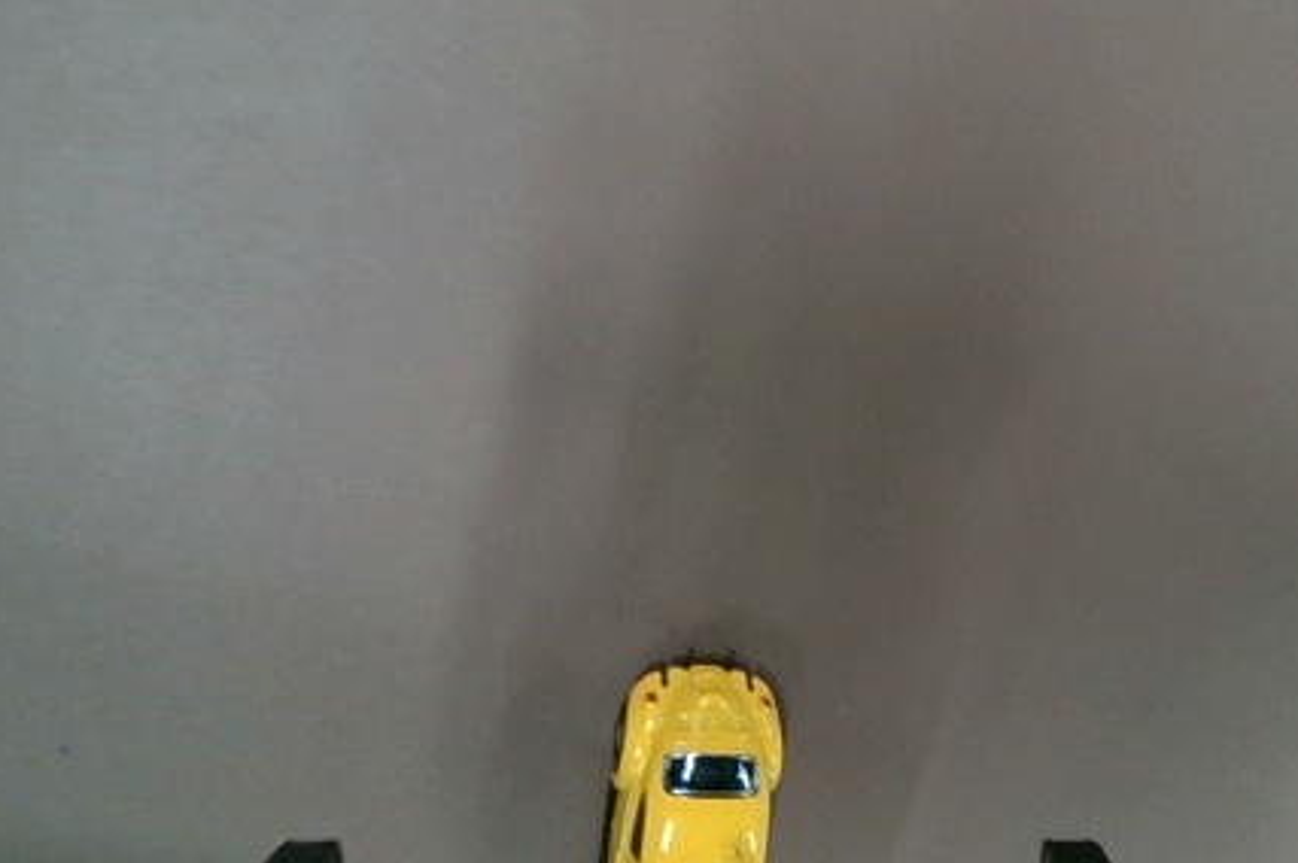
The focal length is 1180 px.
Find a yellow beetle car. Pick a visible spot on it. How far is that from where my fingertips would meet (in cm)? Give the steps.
Where the fingertips would meet: pixel (695, 862), depth ≈ 16.4 cm
Yellow beetle car: pixel (703, 746), depth ≈ 31.1 cm
Ahead = object depth - fingertip depth = 31.1 - 16.4 = 14.7 cm
Right of the fingertips ≈ -0.7 cm
Down from the fingertips ≈ 2.5 cm
Straight-line distance = √(ahead² + right² + down²) = √(14.7² + (-0.7)² + 2.5²) = 14.9 cm
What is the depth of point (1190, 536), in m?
0.358
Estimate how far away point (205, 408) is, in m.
0.289
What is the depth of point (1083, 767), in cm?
36.7
